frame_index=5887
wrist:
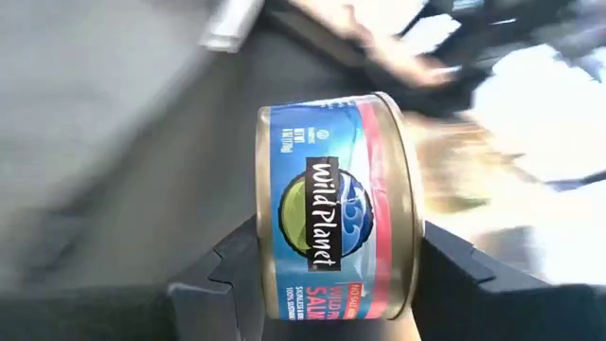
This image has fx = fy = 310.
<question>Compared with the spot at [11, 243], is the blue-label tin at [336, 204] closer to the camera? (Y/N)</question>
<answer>Y</answer>
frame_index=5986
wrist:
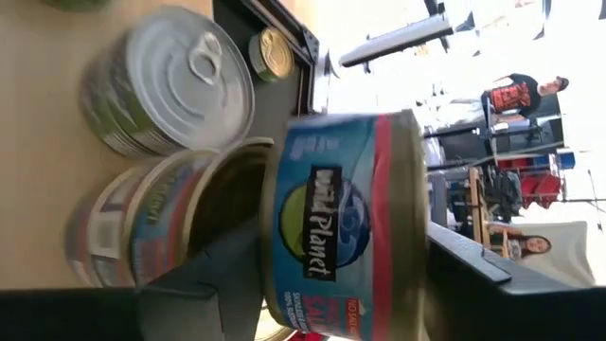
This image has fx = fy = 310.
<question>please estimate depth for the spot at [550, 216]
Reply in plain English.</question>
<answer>From the lens, the spot at [550, 216] is about 356.6 cm away.</answer>
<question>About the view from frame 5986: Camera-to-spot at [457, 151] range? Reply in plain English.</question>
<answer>As far as I can tell, the spot at [457, 151] is 361.8 cm from the camera.</answer>
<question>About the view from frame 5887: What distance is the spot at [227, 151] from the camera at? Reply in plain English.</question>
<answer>The range from the camera to the spot at [227, 151] is 38.3 cm.</answer>
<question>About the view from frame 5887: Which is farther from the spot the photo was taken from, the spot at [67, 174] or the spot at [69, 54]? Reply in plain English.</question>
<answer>In terms of distance to the camera, between the spot at [67, 174] and the spot at [69, 54] the larger belongs to the spot at [69, 54].</answer>
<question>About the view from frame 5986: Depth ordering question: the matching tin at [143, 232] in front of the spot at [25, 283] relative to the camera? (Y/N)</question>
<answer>Y</answer>
